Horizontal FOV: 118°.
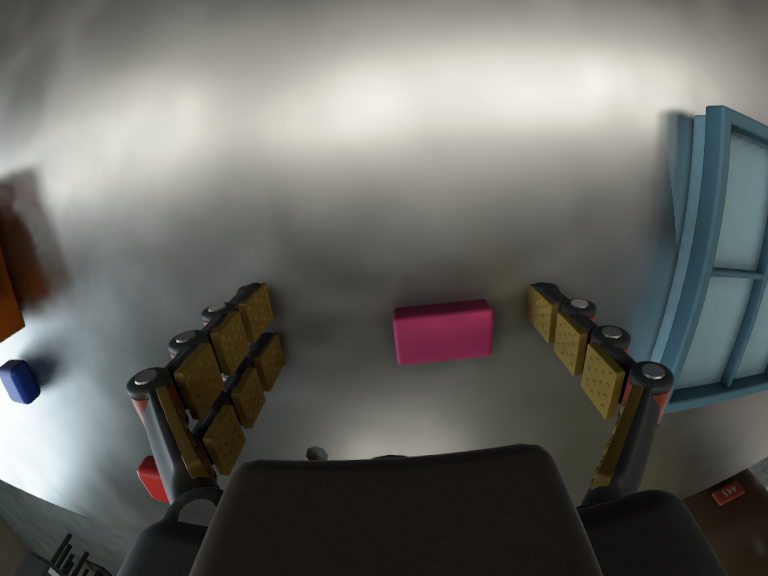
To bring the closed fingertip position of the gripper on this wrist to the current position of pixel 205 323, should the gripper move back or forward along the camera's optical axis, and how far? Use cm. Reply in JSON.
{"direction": "back", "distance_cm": 3.1}

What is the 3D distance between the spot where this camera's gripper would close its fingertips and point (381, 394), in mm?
48

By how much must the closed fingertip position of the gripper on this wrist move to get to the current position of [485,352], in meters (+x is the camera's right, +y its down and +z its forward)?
(0.038, 0.015, -0.005)

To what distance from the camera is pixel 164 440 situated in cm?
6.9

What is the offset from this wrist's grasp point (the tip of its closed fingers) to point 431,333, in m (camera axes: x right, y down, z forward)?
(0.013, 0.006, -0.008)

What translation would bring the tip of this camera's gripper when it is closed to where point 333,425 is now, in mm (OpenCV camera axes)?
(-36, 63, 30)

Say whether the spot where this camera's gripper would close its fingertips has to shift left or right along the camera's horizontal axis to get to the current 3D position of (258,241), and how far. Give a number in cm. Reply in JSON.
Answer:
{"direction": "left", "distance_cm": 6.5}

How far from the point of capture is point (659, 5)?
0.112 meters

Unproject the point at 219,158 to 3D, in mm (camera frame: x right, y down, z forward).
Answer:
(-73, -58, 149)

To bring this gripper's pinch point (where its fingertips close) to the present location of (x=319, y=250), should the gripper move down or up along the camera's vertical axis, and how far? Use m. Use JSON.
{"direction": "up", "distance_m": 0.030}

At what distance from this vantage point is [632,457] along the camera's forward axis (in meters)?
0.066

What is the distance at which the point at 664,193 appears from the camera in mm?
147

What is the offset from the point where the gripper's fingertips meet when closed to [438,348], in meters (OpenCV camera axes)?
(0.016, 0.013, -0.005)

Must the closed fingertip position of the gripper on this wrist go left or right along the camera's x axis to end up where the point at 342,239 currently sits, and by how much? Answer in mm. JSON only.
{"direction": "left", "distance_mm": 26}

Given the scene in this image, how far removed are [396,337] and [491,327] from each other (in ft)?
0.138

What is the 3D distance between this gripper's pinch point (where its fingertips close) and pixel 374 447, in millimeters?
87

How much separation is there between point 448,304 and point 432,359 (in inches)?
1.02

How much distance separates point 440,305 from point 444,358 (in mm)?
24

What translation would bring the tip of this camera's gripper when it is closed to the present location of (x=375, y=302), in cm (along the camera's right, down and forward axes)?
(-1.2, -0.7, 0.3)

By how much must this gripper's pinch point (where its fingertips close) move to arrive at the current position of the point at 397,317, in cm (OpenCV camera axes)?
(-0.2, -0.1, -0.8)
